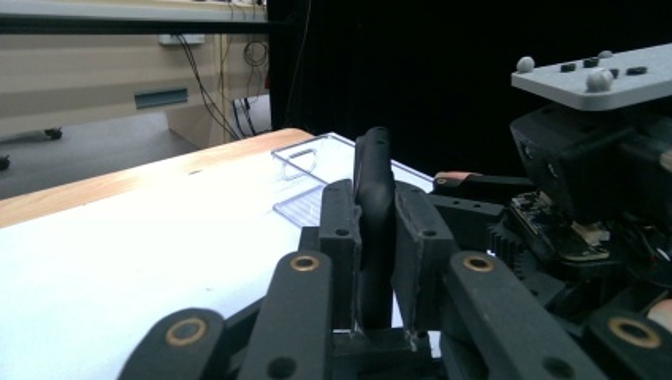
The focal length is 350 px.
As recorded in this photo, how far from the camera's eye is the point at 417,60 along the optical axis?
1248mm

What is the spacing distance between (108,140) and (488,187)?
7.129 ft

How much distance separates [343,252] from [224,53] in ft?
5.419

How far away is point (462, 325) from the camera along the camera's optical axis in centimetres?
6.8

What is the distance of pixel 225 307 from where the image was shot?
282mm

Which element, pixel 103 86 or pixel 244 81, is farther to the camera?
pixel 244 81

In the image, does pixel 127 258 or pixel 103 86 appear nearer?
pixel 127 258

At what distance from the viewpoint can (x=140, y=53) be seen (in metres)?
1.281

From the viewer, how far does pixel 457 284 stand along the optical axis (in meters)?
0.066

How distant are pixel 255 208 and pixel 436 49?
3.361ft

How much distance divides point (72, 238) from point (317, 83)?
1.269 metres

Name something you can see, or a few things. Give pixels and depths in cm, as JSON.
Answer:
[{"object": "case", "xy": [373, 167], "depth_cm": 11.7}]

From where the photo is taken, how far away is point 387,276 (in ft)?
0.309

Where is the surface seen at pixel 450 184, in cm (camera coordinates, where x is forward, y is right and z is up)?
(18.1, 6.0, 0.3)

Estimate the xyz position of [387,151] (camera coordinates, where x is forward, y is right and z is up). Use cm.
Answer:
(13.9, 2.0, 1.6)

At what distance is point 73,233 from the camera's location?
0.336m

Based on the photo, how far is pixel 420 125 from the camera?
1.311 metres

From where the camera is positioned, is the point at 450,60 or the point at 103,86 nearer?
the point at 450,60
